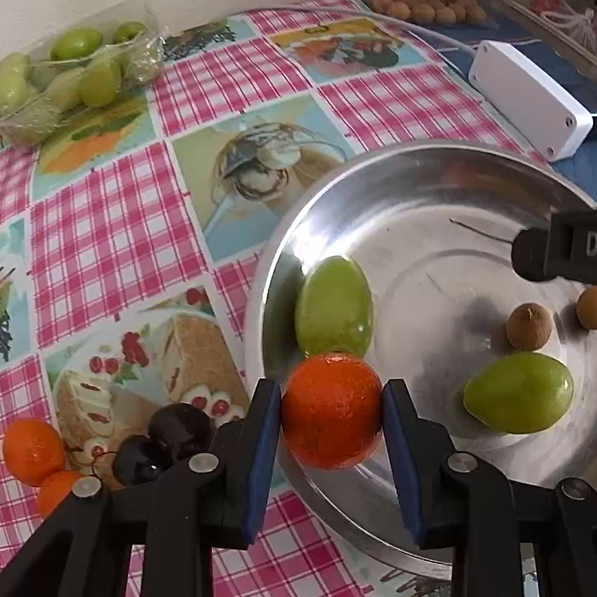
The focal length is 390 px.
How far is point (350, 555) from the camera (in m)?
0.152
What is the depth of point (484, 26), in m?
0.365
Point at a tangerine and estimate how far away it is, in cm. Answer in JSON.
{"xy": [330, 409], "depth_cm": 11.2}
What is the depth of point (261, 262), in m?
0.182
